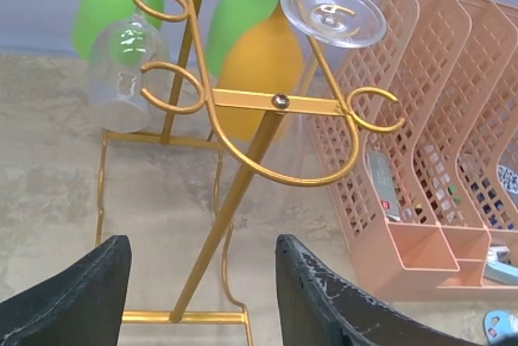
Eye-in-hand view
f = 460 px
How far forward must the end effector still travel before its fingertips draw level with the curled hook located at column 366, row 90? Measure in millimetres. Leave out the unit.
128
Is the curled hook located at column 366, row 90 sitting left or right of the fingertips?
right
